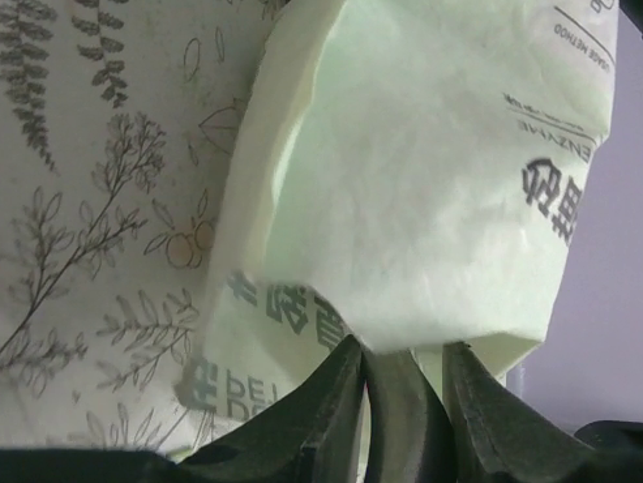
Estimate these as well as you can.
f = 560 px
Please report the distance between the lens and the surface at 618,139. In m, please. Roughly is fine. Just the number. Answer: 0.54
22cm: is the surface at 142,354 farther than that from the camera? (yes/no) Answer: No
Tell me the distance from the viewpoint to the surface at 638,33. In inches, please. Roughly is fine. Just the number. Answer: 19
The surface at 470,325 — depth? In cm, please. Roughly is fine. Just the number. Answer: 12
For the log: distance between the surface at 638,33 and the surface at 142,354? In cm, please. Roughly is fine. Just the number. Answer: 53
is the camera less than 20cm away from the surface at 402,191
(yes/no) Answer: Yes
